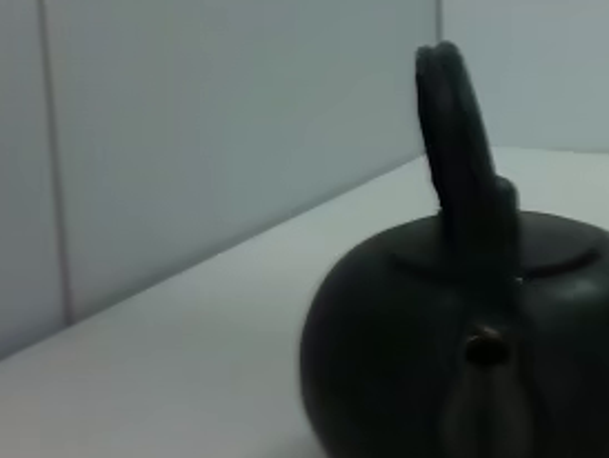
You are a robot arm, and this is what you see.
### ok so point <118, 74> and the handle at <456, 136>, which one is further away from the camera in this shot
point <118, 74>

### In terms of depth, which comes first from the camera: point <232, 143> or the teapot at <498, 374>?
teapot at <498, 374>

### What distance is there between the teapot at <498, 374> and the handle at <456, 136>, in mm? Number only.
73

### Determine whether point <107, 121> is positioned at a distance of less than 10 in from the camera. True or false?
False

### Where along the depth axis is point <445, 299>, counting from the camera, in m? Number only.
0.424

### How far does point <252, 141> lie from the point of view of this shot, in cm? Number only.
77.5

